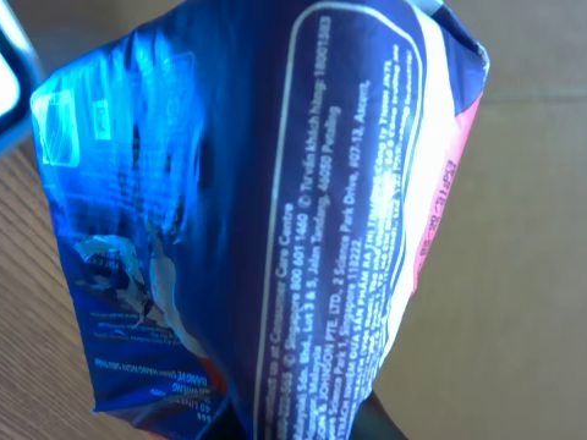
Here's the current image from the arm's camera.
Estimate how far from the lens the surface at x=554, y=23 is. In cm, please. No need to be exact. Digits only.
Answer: 19
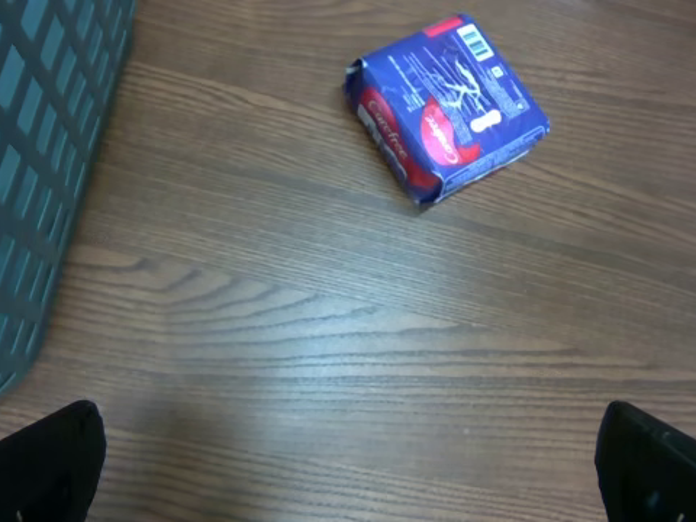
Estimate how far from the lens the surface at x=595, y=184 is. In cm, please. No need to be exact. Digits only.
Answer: 44
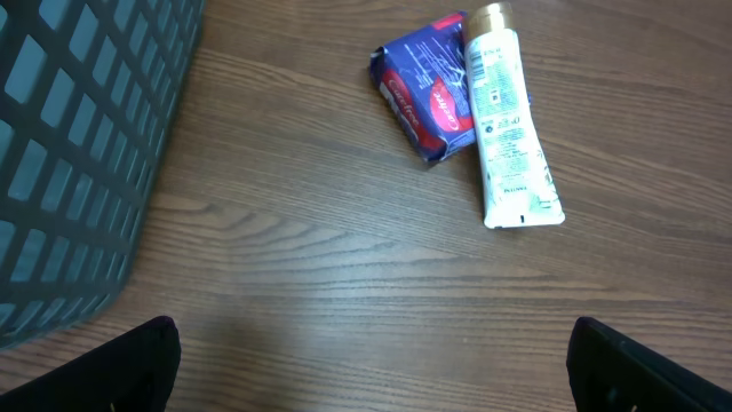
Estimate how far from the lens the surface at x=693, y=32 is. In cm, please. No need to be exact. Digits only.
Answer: 52
